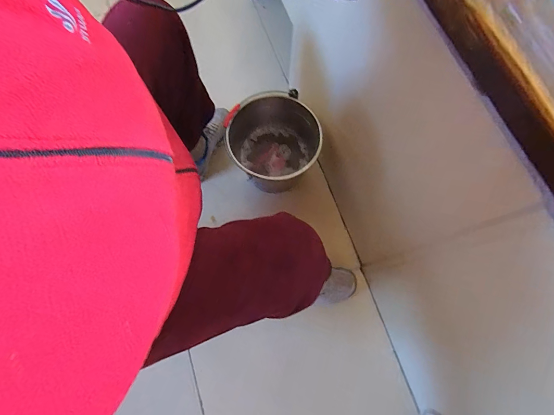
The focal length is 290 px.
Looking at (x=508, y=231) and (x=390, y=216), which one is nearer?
(x=508, y=231)

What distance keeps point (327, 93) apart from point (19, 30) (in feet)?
2.568

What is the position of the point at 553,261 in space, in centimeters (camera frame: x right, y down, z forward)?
(57.6, 11.2, 60.8)

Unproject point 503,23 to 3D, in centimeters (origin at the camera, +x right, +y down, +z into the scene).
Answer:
(20.9, -17.1, 27.0)

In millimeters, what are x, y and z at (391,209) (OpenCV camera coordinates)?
(305, 5, 775)

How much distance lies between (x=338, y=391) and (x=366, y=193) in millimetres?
571

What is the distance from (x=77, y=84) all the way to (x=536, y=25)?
0.396 metres

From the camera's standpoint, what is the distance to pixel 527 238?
0.632 m

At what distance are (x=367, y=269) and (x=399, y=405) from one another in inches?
13.92

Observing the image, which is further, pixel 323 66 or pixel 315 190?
pixel 315 190

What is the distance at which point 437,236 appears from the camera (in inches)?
28.92

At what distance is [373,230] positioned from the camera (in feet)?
2.716

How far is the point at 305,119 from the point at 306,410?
0.808 m

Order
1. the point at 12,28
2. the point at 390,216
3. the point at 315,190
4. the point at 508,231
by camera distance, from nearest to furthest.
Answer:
the point at 12,28 → the point at 508,231 → the point at 390,216 → the point at 315,190

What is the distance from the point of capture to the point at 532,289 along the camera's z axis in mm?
653

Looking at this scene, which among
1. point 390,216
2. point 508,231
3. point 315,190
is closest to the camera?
point 508,231

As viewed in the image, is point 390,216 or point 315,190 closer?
point 390,216

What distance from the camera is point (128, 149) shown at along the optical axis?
23.1cm

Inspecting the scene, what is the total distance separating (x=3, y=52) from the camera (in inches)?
7.24

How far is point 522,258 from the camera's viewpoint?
0.650m

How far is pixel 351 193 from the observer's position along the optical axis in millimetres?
839

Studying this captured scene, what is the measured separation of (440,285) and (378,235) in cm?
20.5

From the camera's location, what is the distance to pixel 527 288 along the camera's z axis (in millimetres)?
658
